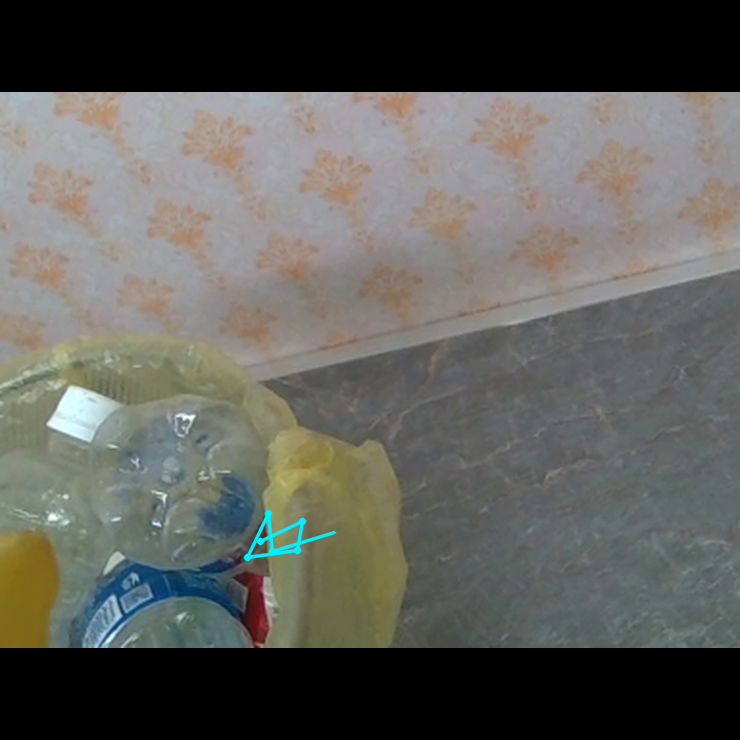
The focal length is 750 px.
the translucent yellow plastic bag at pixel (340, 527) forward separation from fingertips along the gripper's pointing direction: 11.9 centimetres
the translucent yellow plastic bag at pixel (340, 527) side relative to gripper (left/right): Left
